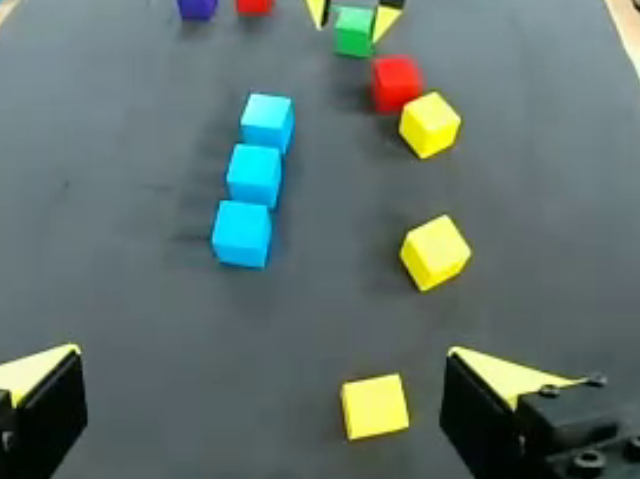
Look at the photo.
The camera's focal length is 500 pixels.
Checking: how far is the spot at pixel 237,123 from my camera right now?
Close to 37.4 centimeters.
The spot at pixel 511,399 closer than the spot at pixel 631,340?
Yes.
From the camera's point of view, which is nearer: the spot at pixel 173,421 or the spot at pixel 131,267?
Going with the spot at pixel 173,421.
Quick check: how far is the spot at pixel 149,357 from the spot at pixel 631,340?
About 32.2 centimeters.
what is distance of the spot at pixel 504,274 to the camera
I'd say 31.9 centimeters.
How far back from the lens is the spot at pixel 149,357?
It's 29.3 centimeters away.
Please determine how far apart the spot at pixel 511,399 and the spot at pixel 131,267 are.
Around 28.6 centimeters, point to point.
